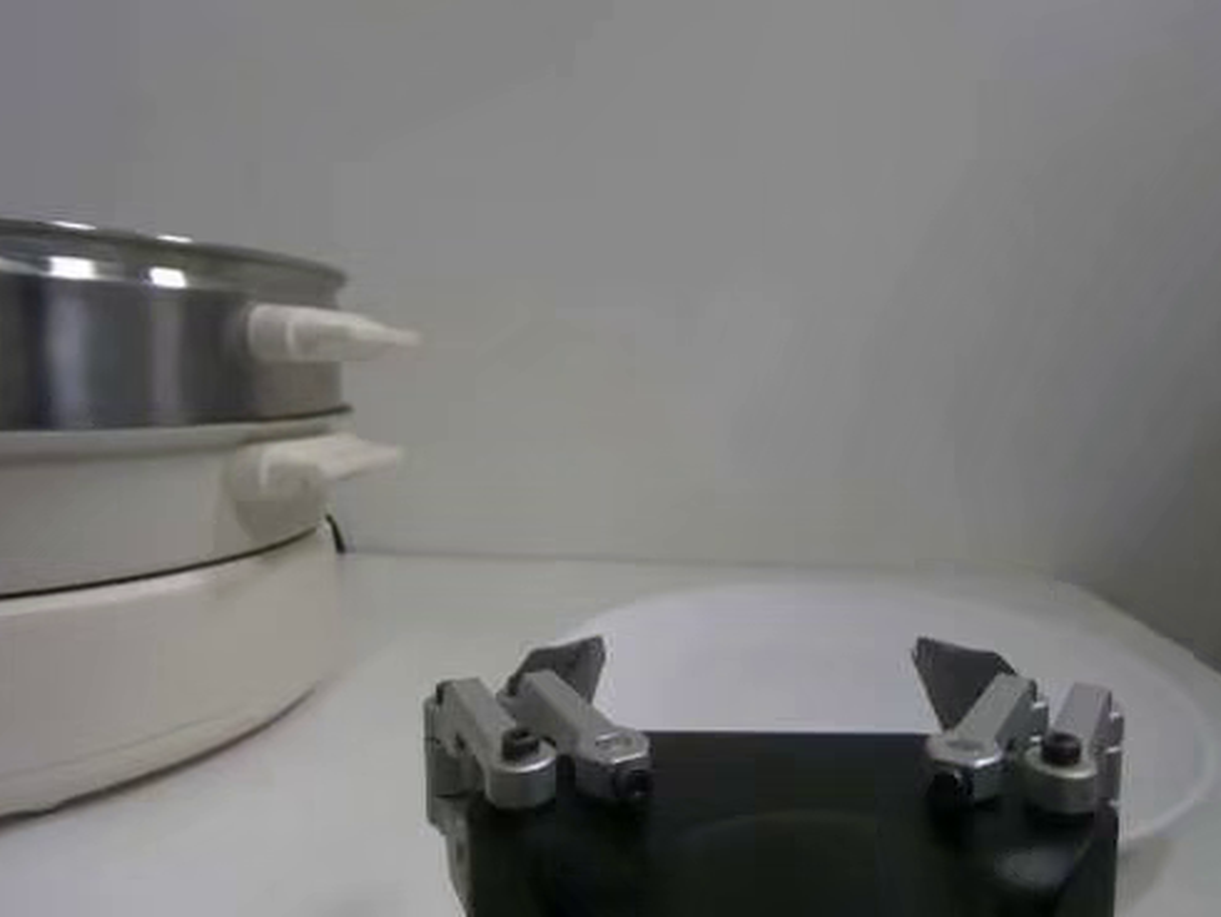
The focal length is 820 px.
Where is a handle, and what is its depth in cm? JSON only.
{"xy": [280, 469], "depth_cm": 35.8}
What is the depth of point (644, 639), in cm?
48.1
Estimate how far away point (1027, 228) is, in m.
0.72
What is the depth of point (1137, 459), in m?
0.76
